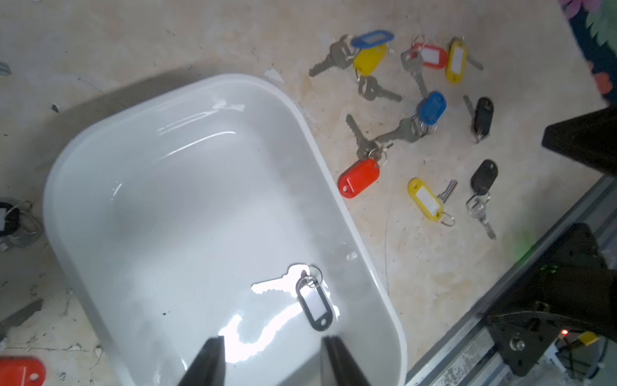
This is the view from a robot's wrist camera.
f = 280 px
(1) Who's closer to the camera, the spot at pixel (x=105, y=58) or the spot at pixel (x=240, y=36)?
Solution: The spot at pixel (x=105, y=58) is closer.
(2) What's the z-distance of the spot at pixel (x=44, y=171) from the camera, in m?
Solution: I'd say 0.184 m.
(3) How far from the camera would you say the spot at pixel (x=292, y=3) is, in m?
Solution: Roughly 0.277 m from the viewpoint.
